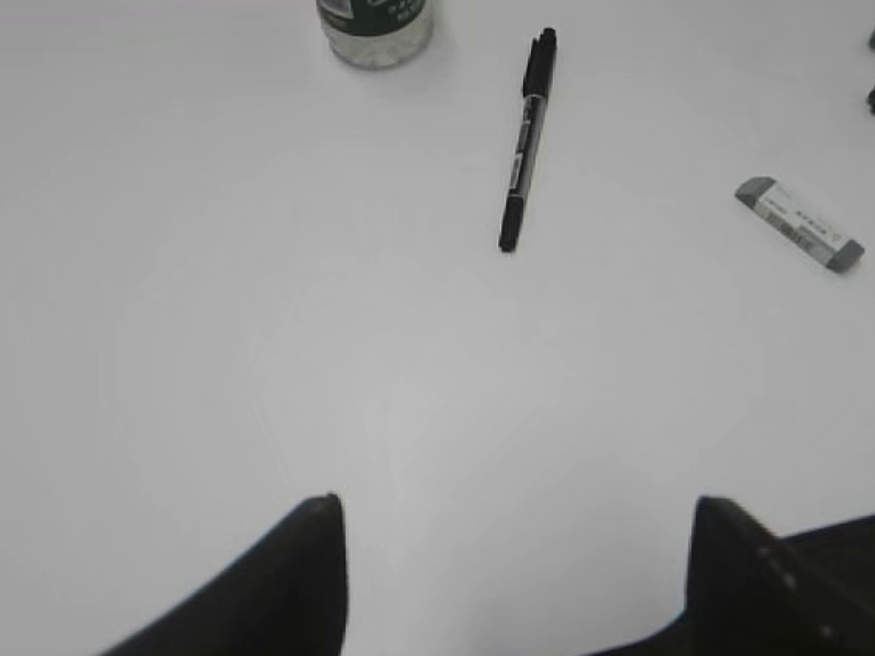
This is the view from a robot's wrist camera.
Check: the bottle located at (x=376, y=35) lies to the left of the end effector? Write 1 for yes and 0 for no. 1
Forward distance along the approach axis, fingertips to the bottle located at (x=376, y=35)? No need to be exact. Use a full sentence. The remaining forward travel before the fingers are even with the bottle located at (x=376, y=35) is 33 centimetres.
How far must the fingertips go to be at the pen located at (x=537, y=77)? No need to be exact. Use a full sentence. The Euclidean distance from the gripper fingertips to the pen located at (x=537, y=77) is 34 centimetres.
To aim straight at the bottle located at (x=376, y=35), how far up or down in the end effector's frame should the gripper travel? No need to be exact. Use a full sentence. In the end effector frame, the vertical misalignment between the approach axis and the bottle located at (x=376, y=35) is 8 centimetres up.
